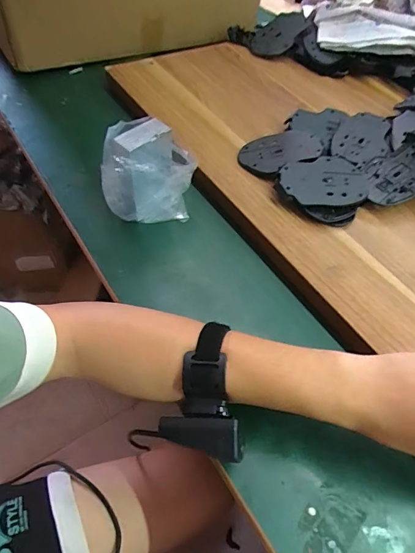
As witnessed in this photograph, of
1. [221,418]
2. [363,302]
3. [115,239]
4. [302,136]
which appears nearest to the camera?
[221,418]

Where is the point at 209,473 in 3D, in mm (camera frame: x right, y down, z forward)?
(3, 245, 486)

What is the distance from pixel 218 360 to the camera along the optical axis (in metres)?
0.32

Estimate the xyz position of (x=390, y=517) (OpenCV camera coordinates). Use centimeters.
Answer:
(15.1, 19.9, 32.4)

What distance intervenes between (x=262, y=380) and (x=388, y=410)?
90mm

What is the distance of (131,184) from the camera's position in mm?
417

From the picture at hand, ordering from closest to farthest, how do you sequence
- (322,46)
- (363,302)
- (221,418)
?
(221,418)
(363,302)
(322,46)

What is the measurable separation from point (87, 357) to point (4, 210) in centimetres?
73.4

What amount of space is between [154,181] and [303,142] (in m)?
0.23

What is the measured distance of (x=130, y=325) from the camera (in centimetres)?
34.2

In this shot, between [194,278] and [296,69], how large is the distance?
0.50 meters

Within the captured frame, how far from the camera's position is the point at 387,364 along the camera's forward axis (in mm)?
297

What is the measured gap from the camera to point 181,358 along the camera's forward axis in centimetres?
32.4

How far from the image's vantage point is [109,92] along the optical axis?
0.60 metres

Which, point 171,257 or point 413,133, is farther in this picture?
point 413,133

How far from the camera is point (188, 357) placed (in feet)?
1.06

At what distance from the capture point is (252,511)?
319 millimetres

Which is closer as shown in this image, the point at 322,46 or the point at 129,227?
the point at 129,227

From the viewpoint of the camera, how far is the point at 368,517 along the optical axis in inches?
12.68

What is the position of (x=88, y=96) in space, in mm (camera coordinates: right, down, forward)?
(-189, -287, 623)

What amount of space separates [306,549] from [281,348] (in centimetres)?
15.5

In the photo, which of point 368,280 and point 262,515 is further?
point 368,280

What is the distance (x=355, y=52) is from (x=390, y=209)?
39.1cm
